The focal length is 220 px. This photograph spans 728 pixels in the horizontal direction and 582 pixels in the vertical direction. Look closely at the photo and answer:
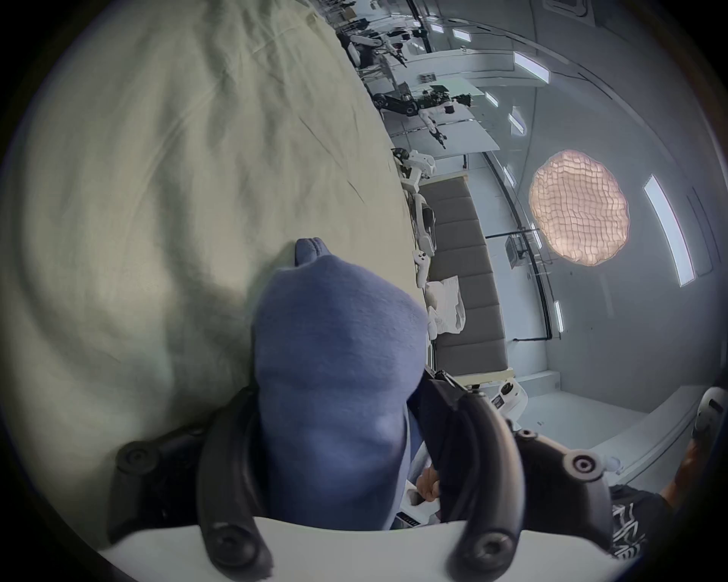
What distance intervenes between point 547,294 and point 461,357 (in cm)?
437.7

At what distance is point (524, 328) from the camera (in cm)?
373.2

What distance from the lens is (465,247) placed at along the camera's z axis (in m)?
1.016

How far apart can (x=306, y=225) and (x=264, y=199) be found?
0.126 feet

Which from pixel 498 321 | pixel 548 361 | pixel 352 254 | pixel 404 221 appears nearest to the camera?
pixel 352 254

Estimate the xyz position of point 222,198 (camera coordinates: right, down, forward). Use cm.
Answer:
(-5.8, -3.8, 7.0)

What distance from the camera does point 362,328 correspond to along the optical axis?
74mm

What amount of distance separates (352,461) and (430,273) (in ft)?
3.507

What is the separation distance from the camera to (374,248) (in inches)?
10.56

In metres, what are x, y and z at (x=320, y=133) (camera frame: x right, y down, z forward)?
(-0.041, -0.150, 0.165)

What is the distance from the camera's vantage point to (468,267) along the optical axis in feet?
3.246

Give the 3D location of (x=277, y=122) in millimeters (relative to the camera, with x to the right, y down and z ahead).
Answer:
(-58, -113, 105)

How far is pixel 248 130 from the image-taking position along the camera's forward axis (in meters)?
0.081

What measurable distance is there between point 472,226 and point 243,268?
118.5 centimetres

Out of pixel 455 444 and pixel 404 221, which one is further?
pixel 404 221

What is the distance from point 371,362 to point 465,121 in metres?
3.970

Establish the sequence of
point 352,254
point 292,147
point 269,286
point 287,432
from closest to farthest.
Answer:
point 287,432 → point 269,286 → point 292,147 → point 352,254

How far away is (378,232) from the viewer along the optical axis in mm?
303

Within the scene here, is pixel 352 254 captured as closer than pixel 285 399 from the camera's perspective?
No

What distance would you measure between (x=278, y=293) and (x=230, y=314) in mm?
21

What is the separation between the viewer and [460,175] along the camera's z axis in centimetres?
112.1

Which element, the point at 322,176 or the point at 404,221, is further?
the point at 404,221

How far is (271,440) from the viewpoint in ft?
0.210
